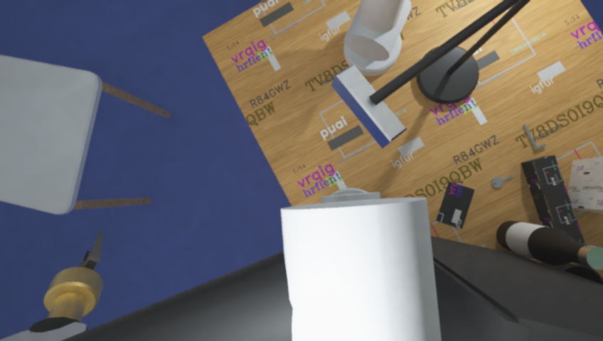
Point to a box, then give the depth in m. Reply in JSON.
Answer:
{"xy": [551, 195], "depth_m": 0.648}

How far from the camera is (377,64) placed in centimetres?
70.2

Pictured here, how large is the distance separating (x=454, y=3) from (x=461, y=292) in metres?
0.665

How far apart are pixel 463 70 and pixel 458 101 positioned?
0.064m

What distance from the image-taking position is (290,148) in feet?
2.450

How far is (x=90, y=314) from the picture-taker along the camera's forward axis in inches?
57.72

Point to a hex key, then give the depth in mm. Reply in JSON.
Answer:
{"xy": [532, 140], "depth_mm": 689}

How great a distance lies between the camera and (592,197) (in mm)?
612

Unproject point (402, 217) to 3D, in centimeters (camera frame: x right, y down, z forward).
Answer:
(5.9, 2.8, 20.1)

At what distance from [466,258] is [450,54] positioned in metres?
0.445

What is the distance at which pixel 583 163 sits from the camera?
651 mm

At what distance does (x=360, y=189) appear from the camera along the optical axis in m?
0.695

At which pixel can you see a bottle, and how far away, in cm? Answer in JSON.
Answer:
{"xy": [547, 245], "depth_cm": 53.4}

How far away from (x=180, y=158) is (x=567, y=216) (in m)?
1.313

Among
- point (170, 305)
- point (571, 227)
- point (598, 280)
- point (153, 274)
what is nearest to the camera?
point (170, 305)

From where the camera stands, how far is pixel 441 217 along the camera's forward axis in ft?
2.311

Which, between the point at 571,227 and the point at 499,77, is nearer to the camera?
the point at 571,227

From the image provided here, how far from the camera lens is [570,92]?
692mm

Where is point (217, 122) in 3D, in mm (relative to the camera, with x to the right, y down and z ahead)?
(-358, -204, 1453)

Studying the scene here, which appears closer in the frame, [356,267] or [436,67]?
[356,267]
